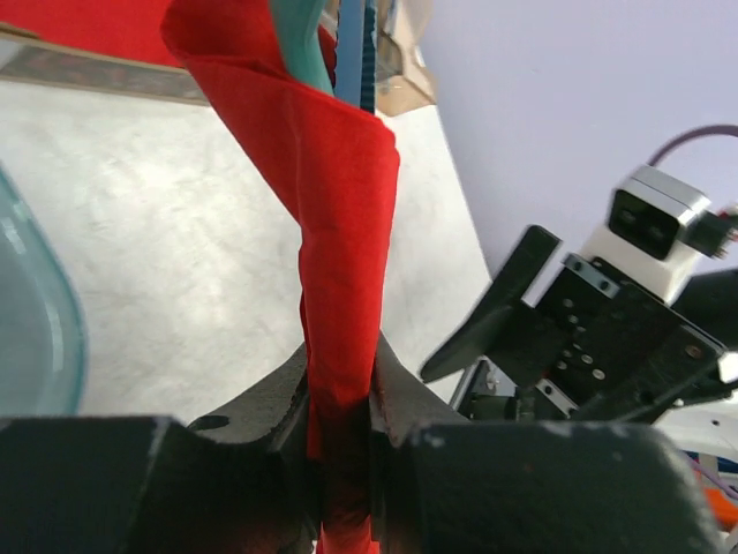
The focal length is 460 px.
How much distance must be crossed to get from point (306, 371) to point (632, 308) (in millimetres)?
229

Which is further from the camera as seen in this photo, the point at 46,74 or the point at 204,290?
the point at 204,290

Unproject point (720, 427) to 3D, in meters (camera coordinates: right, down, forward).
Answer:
(0.391, 0.161, 0.495)

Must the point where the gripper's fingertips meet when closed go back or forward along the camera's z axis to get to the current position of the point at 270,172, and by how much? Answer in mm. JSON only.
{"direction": "back", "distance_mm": 56}

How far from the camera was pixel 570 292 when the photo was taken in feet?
0.94

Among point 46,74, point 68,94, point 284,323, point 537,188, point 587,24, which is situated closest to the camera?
point 46,74

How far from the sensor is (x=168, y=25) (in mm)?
97

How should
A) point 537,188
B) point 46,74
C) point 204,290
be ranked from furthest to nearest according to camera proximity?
point 537,188 → point 204,290 → point 46,74

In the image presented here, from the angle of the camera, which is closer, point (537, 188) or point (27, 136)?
point (27, 136)

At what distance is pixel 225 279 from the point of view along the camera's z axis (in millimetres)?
356

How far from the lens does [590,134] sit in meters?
0.69

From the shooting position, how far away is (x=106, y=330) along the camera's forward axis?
0.28 m

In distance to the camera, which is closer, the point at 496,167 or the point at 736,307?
the point at 736,307

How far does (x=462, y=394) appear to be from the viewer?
67.0 cm

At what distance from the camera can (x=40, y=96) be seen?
10.37 inches

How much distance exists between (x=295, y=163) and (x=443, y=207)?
635 millimetres

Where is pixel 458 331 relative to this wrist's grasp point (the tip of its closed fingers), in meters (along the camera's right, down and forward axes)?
(0.061, 0.013, 0.130)

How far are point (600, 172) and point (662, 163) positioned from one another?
0.08m

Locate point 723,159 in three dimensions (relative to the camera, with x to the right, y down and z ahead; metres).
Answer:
(0.499, -0.171, 0.626)

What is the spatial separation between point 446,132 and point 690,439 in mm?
575

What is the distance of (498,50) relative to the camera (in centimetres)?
69.2

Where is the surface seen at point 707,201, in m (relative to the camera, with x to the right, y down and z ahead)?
(0.181, -0.043, 0.237)

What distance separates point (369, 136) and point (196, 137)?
0.32m

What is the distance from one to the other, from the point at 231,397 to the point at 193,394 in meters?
0.03

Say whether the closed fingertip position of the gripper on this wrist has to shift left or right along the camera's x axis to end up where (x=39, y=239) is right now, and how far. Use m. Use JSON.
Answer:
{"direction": "left", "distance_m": 0.129}

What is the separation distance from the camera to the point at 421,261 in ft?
2.04

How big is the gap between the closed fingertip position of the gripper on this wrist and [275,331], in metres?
0.26
